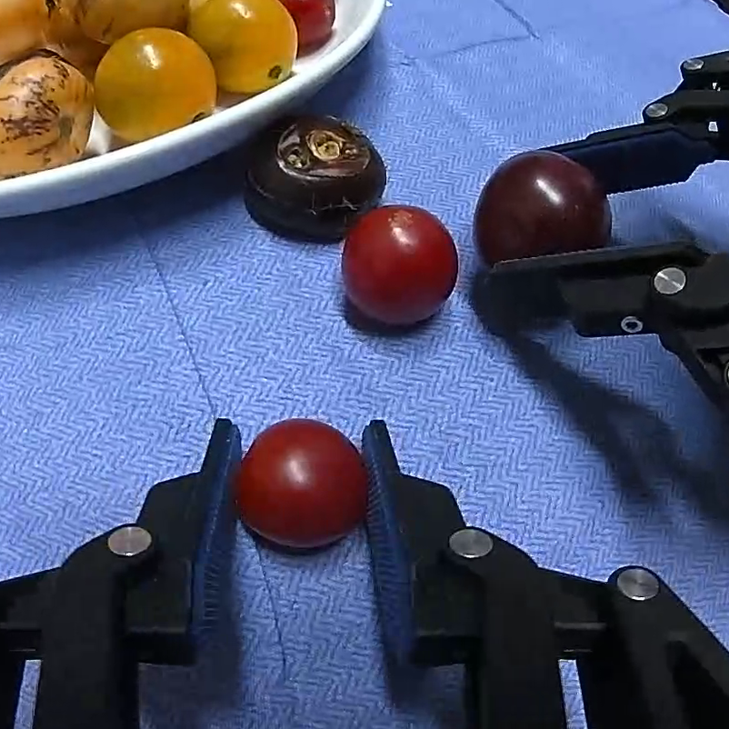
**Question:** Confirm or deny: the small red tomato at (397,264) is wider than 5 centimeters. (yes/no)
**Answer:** No.

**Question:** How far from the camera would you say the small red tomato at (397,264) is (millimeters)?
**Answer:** 131

